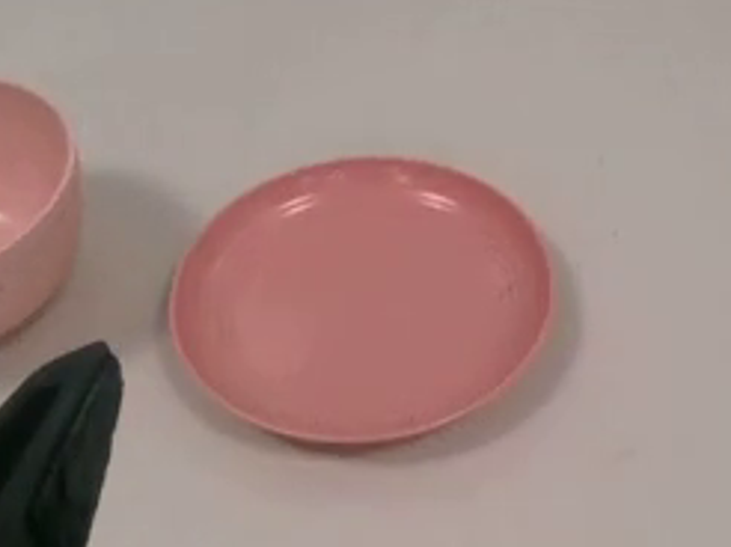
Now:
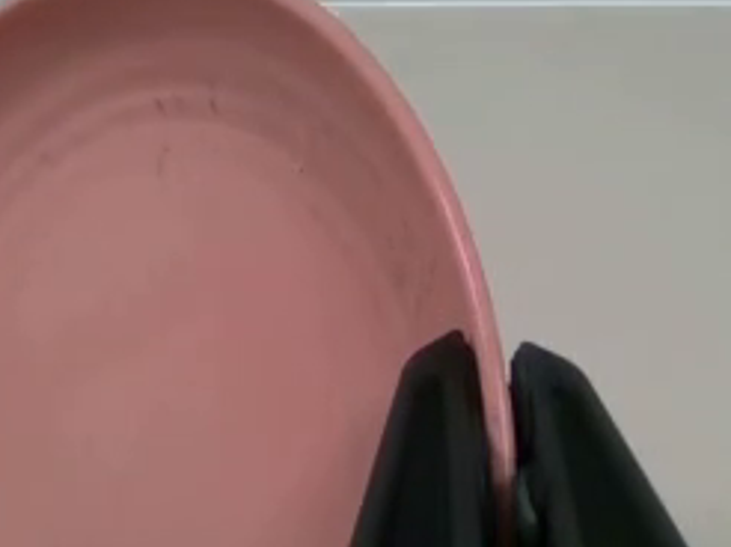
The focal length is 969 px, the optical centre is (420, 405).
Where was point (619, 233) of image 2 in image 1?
[498, 50]
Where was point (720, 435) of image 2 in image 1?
[577, 199]
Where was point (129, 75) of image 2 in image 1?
out of view
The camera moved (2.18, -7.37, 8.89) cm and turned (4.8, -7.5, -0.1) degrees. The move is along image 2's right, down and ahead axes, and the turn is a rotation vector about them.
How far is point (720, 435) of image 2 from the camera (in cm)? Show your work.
Same point in image 1: (577, 199)
Lens distortion: small
Corrected for the turn = (577, 199) rotated by (-4.8, 7.5, 0.1) degrees = (708, 278)
Disparity in y = 278 - 435 = -157 px
Pixels from centre = 278 - 405 = -127 px
Depth = (focal length · move down - pixels from centre · move ahead) / disparity = (969 · (-7.37) - (-127) · 8.89) / (-157) = (-7141.53 - (-1129.03)) / (-157) = -6012.5 / (-157) = 38.3 cm
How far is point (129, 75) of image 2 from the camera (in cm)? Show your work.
Same point in image 1: out of view, so can't triangulate
Depth by eye ≈ 15.6 cm
